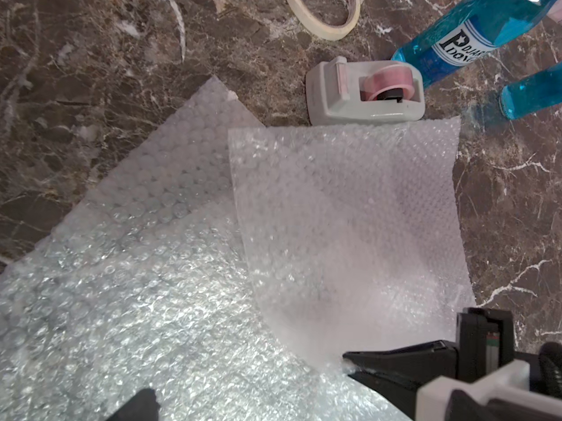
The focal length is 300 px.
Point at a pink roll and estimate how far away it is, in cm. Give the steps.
Pixel: (394, 75)
Edges: (363, 82), (412, 81)
Span in pixels = √((412 − 363)² + (82 − 81)²) = 49 px
Physical span ≈ 4.5 cm
Distance = focal length × physical span ÷ span in pixels = 300 × 4.5 ÷ 49 = 27.6 cm
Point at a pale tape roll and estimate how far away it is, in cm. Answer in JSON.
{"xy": [329, 33], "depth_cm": 29.9}
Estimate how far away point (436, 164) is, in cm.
38.2
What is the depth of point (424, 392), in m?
0.12
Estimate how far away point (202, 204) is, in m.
0.23
